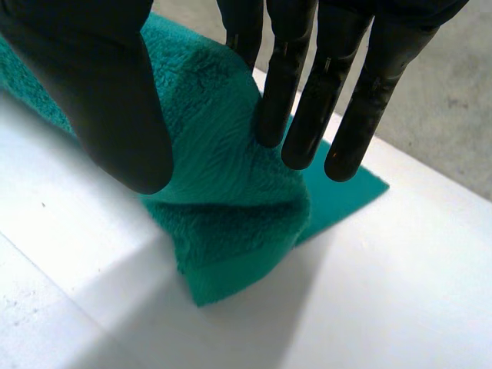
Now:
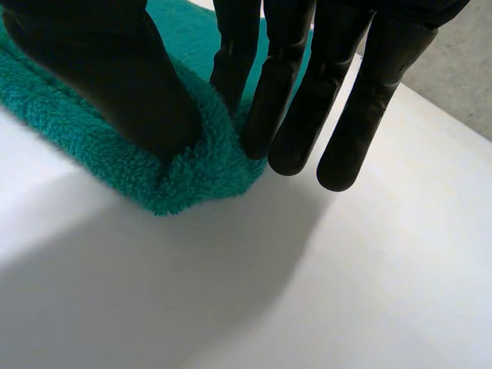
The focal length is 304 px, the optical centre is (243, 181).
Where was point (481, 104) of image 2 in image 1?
[418, 132]
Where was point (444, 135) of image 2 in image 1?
[380, 169]
